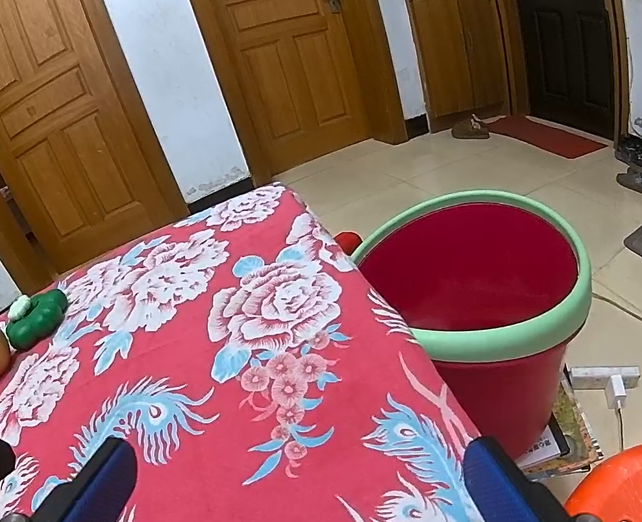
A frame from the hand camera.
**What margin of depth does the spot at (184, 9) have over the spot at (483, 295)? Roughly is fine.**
About 1.0 meters

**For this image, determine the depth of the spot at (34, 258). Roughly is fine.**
About 1.7 meters

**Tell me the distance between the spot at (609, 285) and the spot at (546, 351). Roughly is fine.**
About 1.0 meters

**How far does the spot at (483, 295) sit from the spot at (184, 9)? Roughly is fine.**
About 1.8 meters

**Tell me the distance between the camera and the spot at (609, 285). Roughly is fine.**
About 1.0 meters

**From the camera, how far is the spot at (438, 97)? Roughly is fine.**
About 2.3 meters

